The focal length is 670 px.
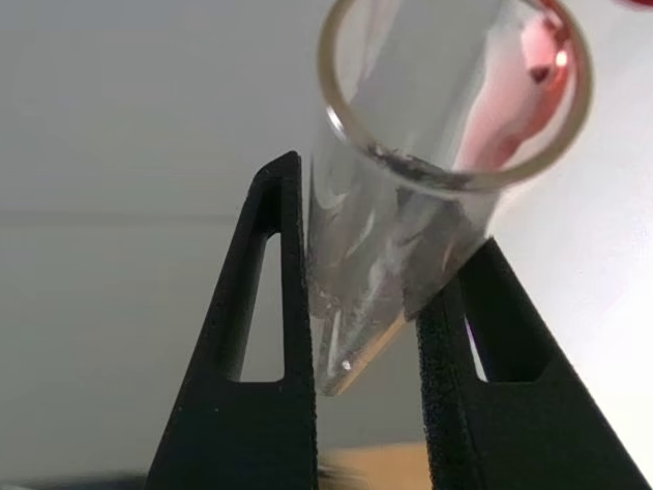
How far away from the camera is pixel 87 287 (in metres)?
0.597

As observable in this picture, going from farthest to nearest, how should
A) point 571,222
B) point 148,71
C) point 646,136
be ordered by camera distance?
point 148,71 > point 571,222 > point 646,136

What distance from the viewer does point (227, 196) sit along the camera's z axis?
549 mm

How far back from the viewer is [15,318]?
0.606m

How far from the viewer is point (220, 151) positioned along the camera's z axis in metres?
0.512

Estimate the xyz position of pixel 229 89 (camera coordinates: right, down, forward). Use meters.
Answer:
(-0.070, -0.111, 0.469)

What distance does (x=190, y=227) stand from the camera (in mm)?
568

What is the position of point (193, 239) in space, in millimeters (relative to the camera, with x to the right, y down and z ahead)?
(-117, -5, 579)

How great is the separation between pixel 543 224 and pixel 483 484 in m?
0.373

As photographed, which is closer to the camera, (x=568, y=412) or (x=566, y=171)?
(x=568, y=412)

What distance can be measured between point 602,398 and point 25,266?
45.2 centimetres

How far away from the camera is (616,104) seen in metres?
0.365

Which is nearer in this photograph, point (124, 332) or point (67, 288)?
point (67, 288)

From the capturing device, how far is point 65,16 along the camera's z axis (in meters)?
0.401

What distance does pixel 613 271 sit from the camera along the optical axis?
1.222ft

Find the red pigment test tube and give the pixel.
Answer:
(446, 81)

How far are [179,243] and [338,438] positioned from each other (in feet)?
1.526

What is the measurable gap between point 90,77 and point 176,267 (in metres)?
0.214
